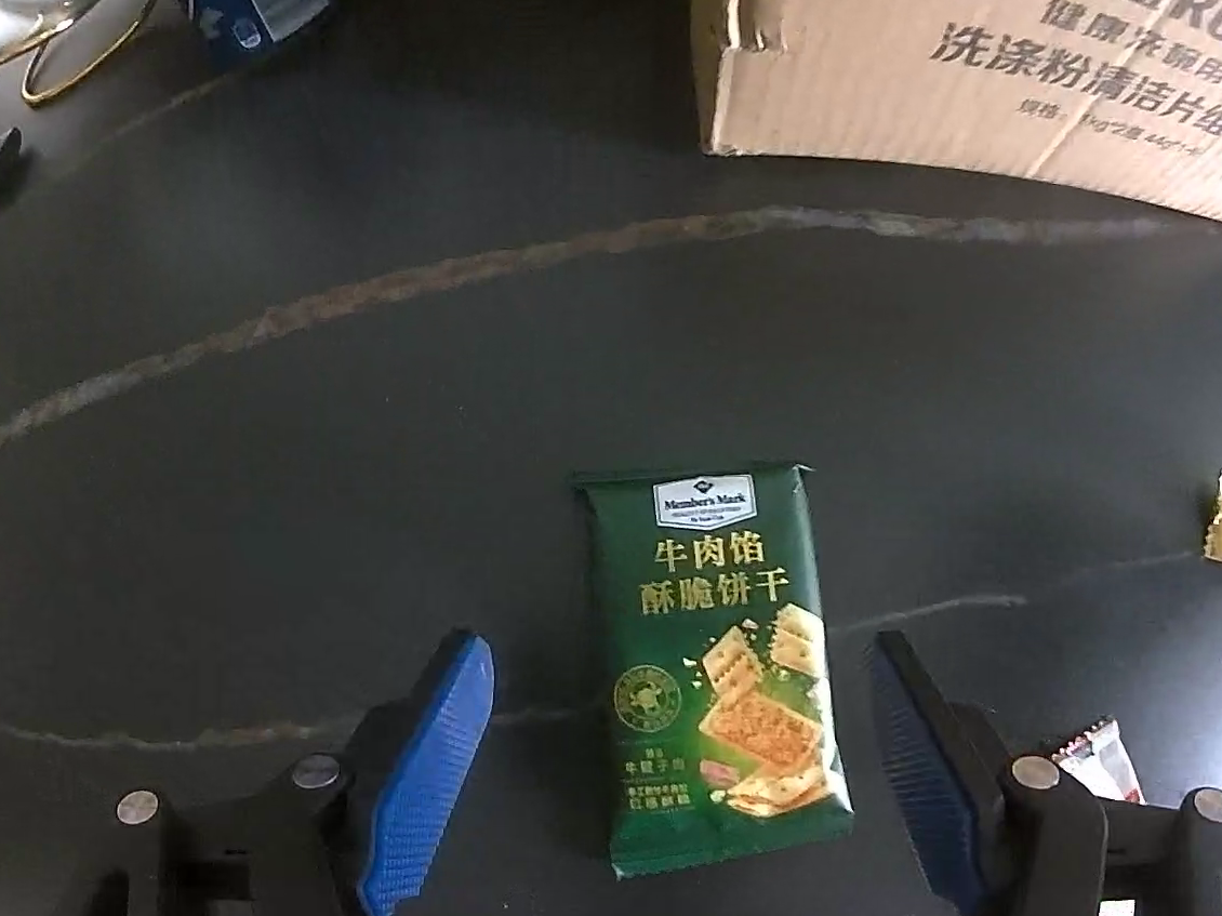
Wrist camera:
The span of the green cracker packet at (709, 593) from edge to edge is 4.4 centimeters.
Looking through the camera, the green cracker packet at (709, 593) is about 13.4 centimeters away.
